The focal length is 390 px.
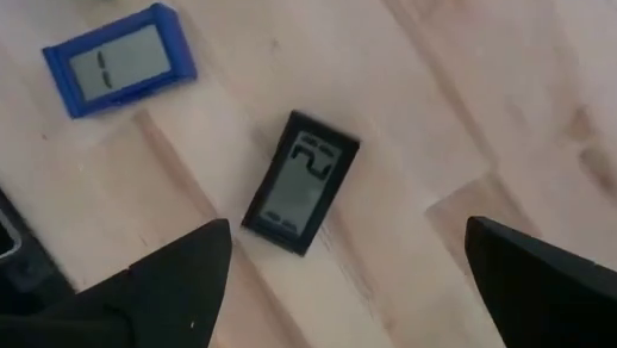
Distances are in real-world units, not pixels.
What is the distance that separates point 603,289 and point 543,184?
0.13 meters

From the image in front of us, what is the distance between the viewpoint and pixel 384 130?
0.18m

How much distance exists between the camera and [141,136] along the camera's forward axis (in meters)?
0.20

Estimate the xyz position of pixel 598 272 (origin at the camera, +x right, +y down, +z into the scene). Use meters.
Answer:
(0.055, 0.019, 0.071)

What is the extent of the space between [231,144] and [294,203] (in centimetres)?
4.4

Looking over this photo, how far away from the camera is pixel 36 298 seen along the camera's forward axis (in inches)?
8.53

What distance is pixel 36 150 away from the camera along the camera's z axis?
20.6 cm

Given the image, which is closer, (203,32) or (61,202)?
(203,32)

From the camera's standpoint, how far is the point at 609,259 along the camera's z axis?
18.3 centimetres

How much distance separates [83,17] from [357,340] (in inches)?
8.43

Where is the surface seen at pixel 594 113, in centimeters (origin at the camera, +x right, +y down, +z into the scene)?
(13.2, -2.8, 17.3)

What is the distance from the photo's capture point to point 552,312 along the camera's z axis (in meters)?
0.07

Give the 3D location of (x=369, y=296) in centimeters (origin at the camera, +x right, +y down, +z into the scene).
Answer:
(3.2, 6.3, 20.0)

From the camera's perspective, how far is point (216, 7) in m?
0.18

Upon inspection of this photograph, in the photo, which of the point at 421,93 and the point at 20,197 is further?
the point at 20,197

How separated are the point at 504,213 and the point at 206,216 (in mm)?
148

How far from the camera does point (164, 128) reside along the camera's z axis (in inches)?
7.73

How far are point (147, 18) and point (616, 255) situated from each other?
0.811 ft

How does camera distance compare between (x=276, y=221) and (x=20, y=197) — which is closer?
(x=276, y=221)

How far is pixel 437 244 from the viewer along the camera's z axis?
19.2 centimetres

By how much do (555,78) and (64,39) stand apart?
0.776 feet
